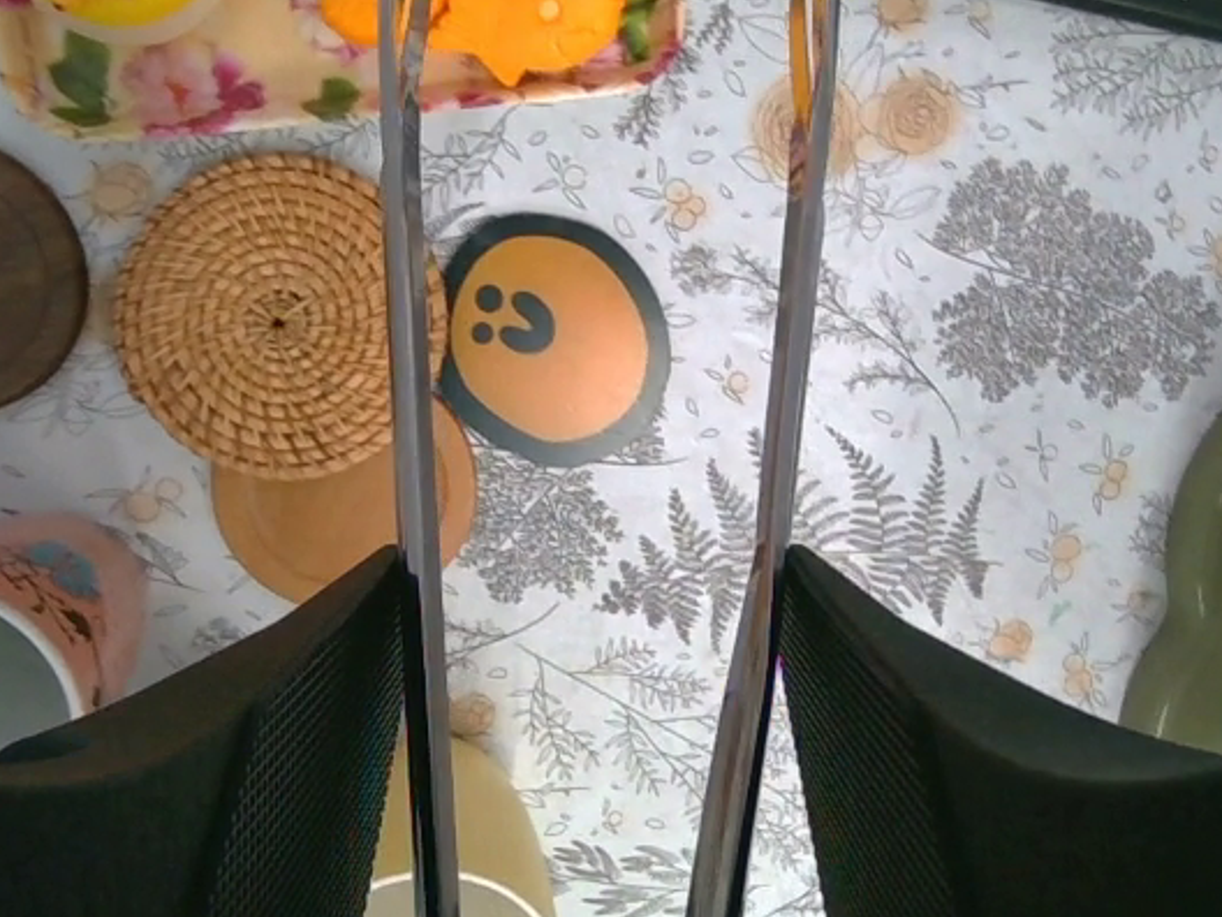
Horizontal direction for moving the floral tray seen at (264,70) to the orange smiley coaster seen at (556,355)? (left/right) Answer: right
Which direction in the image, down or up, should the floral tray seen at (264,70) be moved toward the orange smiley coaster seen at (556,355)? Answer: down
Compared with 1.8 inches, is the orange smiley coaster seen at (556,355) wider? Write 1 for yes and 0 for no. Answer: 1
